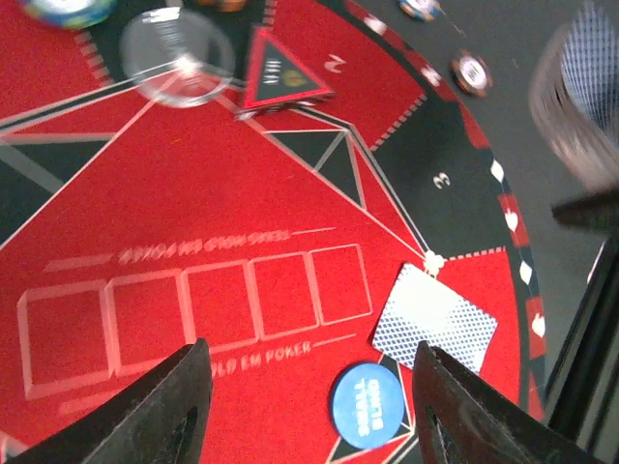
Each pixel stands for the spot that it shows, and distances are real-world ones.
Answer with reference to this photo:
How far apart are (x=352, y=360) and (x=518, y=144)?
23.9 centimetres

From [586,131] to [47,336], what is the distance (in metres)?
0.249

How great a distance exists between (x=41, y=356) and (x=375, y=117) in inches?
9.65

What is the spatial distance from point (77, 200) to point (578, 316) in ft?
1.225

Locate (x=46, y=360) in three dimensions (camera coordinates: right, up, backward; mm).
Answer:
(-124, -59, -177)

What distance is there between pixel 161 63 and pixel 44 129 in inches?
2.87

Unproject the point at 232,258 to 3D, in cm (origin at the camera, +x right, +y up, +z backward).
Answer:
(-4.5, -1.4, -21.8)

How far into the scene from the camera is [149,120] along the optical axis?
0.217 meters

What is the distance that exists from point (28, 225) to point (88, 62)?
0.319ft

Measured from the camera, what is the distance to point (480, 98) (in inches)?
12.64

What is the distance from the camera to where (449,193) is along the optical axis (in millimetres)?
285

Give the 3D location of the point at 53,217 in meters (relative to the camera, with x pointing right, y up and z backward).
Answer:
(-0.130, 0.008, -0.190)

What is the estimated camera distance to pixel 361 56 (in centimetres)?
28.2

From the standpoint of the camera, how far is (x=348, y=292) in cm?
23.9

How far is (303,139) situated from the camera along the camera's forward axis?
0.250 meters

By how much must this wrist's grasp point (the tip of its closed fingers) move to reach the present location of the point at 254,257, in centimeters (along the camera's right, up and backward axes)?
(-3.3, 2.0, -12.7)

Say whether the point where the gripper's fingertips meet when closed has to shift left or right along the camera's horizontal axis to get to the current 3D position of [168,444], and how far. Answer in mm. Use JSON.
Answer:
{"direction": "left", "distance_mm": 30}

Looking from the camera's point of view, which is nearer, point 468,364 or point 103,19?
point 103,19

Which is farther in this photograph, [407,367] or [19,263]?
[407,367]

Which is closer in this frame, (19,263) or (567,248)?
(19,263)

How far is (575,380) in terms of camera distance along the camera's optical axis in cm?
30.2

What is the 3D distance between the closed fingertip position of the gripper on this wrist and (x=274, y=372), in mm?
127

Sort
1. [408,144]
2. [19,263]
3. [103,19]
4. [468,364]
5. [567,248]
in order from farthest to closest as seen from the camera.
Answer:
1. [567,248]
2. [408,144]
3. [468,364]
4. [103,19]
5. [19,263]

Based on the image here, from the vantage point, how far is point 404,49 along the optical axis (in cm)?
30.0

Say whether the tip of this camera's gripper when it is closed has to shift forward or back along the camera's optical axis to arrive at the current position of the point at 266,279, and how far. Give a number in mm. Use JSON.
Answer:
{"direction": "forward", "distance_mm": 126}

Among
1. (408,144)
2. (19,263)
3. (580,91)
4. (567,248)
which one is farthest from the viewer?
(567,248)

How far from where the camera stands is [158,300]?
0.199 meters
